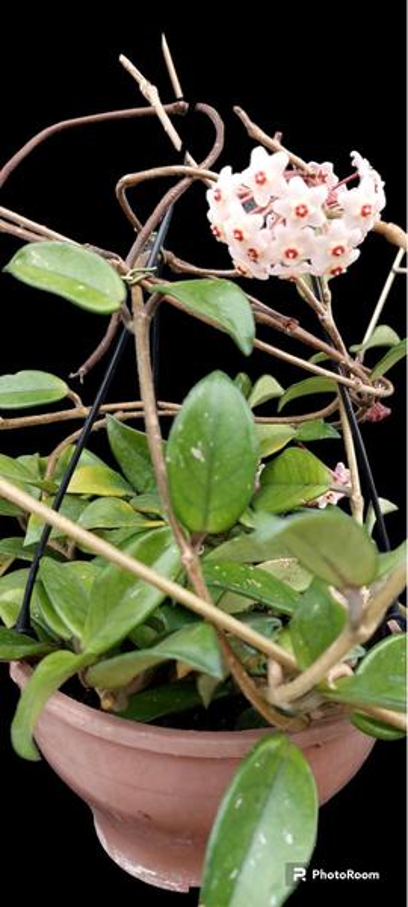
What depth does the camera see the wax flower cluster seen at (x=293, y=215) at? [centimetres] About 74.2 cm from the camera.
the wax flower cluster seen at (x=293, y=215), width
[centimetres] I'd estimate 7.6 cm.
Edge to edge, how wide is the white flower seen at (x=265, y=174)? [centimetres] Around 1.8 cm, I'd say.
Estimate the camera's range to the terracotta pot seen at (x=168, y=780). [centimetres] It's roughly 73.9 cm from the lens.
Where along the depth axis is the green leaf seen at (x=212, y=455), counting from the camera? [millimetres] Its depth is about 676 mm.
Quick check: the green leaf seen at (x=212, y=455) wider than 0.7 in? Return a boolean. true
